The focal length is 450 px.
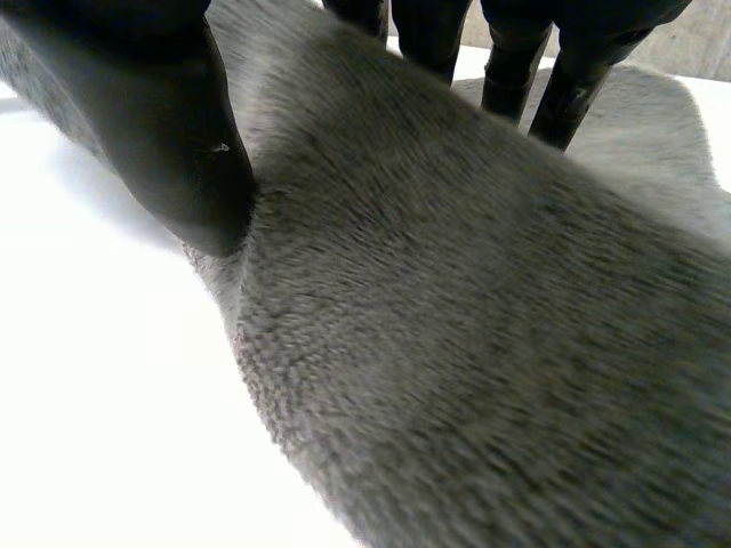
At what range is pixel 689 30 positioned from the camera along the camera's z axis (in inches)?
19.44

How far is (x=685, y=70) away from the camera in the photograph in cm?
50.8

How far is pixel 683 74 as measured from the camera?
51.1cm
